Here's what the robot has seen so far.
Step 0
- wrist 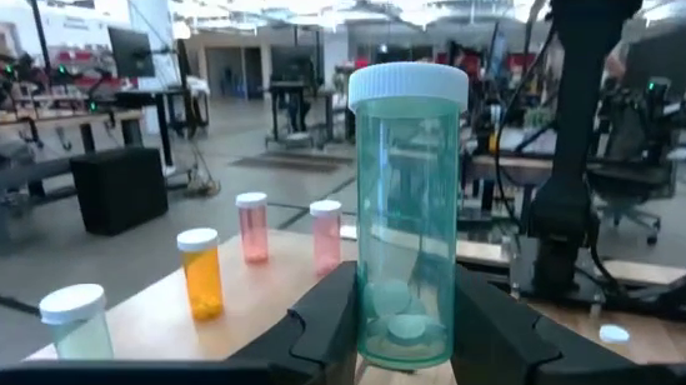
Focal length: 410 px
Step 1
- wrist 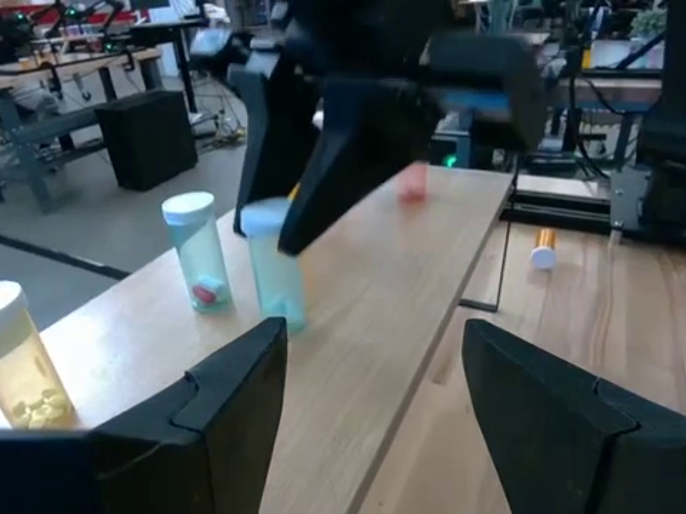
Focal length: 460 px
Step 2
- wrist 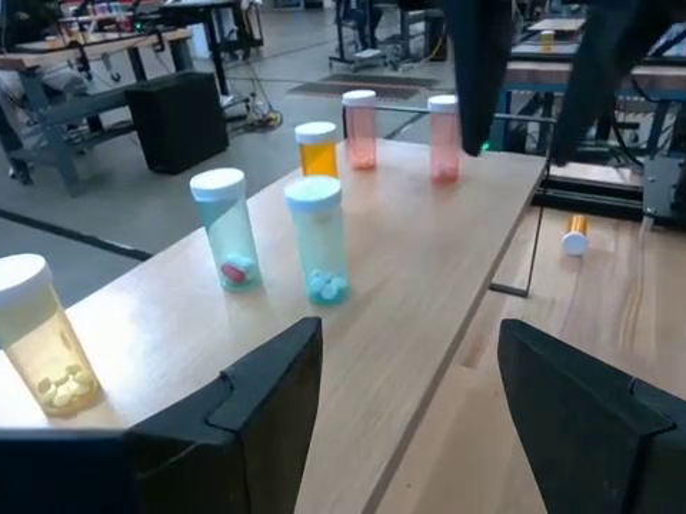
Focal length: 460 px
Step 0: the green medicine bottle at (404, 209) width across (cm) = 2.3
